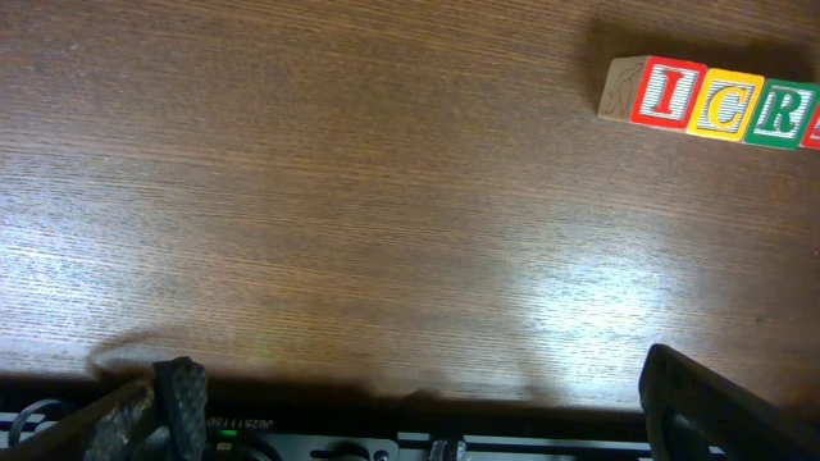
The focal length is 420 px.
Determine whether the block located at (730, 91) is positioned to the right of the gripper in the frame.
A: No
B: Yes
B
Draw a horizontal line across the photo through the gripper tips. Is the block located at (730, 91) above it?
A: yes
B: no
A
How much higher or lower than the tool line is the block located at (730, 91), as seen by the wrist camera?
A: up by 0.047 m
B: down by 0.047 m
A
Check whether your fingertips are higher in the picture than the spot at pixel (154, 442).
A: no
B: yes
B
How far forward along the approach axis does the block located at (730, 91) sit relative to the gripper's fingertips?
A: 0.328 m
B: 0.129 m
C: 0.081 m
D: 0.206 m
B
